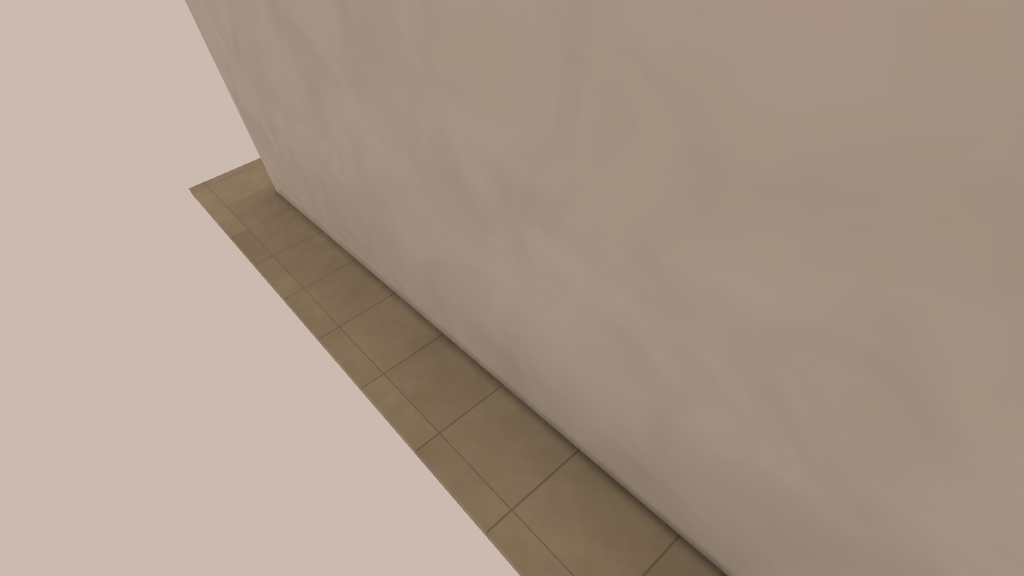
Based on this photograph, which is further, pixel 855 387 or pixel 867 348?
pixel 855 387

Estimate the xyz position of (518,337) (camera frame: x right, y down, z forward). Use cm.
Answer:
(2.1, 15.7, 175.3)

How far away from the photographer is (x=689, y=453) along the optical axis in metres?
1.319

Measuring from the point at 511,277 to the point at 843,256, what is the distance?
935mm

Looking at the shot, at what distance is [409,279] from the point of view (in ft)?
7.639

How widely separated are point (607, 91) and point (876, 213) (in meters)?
0.445

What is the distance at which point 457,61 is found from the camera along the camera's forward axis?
1.221 m

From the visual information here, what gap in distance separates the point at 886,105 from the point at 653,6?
33.2 centimetres

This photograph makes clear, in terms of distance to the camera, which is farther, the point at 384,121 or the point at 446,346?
the point at 446,346

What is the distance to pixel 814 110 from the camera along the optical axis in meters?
0.680

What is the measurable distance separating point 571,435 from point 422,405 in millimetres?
586

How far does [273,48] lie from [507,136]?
4.671 ft

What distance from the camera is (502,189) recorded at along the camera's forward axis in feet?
4.450

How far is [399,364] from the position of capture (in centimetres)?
225.2

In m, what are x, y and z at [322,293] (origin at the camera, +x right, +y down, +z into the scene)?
(-0.916, 0.027, 2.679)

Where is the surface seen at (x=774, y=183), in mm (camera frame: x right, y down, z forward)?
(367, -146, 774)

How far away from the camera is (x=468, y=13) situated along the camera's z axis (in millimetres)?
1104

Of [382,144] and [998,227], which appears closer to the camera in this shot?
[998,227]

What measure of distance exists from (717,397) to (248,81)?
8.555 feet

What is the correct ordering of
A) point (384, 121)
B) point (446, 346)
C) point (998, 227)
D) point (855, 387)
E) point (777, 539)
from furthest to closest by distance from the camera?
point (446, 346) → point (384, 121) → point (777, 539) → point (855, 387) → point (998, 227)

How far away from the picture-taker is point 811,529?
3.643ft

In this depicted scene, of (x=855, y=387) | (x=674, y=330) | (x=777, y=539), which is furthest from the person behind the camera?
(x=777, y=539)

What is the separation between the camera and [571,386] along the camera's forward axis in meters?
1.637
